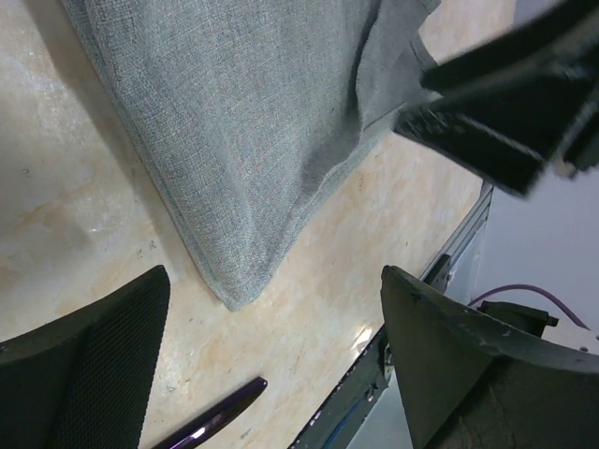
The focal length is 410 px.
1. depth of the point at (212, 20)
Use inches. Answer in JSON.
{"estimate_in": 6.7}
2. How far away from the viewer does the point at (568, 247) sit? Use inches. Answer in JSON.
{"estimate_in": 27.8}
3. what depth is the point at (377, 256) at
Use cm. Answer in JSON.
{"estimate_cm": 40.0}
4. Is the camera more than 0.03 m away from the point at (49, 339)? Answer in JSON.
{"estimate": true}
